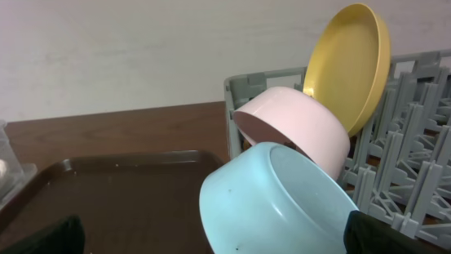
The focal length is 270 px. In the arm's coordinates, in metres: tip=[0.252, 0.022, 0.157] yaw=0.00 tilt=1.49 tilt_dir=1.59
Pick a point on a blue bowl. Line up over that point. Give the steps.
Blue bowl: at (277, 214)
Spot straight below the gripper: below the picture
Error right in the picture ~ 0.030 m
Error up in the picture ~ 0.027 m
Picture right, in the arm's axes = (cos(yaw), sin(yaw)) = (cos(0.00), sin(0.00)) = (1.000, 0.000)
Picture up, in the arm's axes = (-sin(yaw), cos(yaw)) = (0.000, 1.000)
Move = error right * picture right + error up * picture up = 0.030 * (1.000, 0.000) + 0.027 * (0.000, 1.000) = (0.030, 0.027) m
Goal = tip + move = (0.252, 0.022) + (0.030, 0.027) = (0.282, 0.049) m
Distance to move = sqrt(0.030**2 + 0.027**2) = 0.040 m
Lined up before moving (within 0.02 m)? 0.040 >= 0.02, so no
